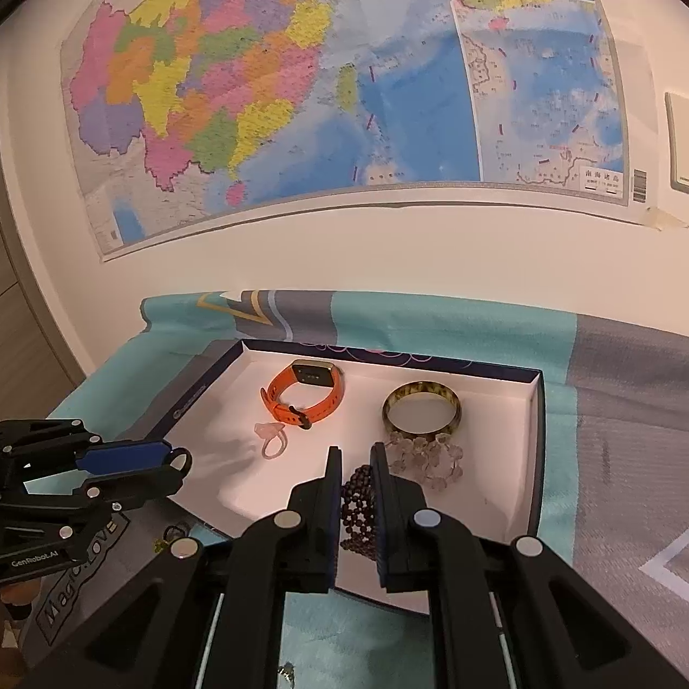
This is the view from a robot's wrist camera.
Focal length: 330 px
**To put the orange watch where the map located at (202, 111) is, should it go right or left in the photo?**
left

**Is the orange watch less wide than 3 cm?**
no

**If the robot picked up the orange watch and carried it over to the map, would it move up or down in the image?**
up

